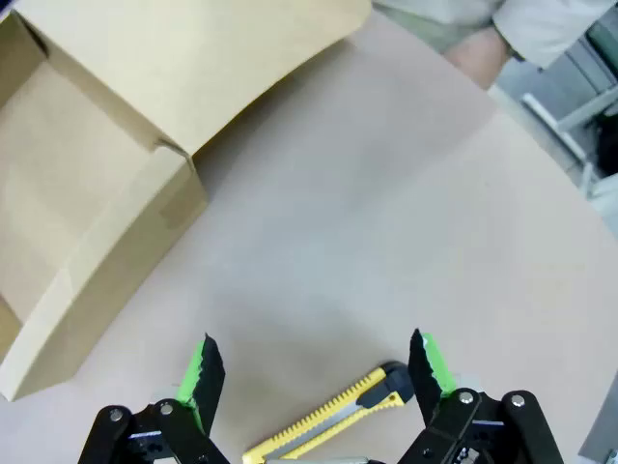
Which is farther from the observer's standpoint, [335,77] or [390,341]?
[335,77]

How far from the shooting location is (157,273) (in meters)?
0.247

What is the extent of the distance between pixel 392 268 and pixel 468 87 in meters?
0.211

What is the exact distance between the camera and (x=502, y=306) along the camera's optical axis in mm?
278

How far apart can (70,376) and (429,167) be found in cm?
34.4

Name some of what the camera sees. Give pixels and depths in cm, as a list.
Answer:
- yellow utility knife (328, 417): 23.8 cm

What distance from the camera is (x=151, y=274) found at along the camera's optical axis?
0.246 metres

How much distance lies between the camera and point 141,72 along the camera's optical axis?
0.181 m

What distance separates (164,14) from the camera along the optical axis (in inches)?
7.86

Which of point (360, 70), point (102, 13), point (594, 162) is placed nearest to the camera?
point (102, 13)

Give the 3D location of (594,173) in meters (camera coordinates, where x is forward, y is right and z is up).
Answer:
(1.516, 1.636, 0.384)

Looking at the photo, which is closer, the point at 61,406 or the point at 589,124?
the point at 61,406

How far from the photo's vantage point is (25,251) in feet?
0.755

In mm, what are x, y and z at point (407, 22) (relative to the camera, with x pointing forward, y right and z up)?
(374, 126, 275)

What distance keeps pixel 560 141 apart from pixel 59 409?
2155 mm

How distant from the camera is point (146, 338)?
0.237 metres

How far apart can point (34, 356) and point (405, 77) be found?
0.364m

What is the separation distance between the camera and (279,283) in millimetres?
258
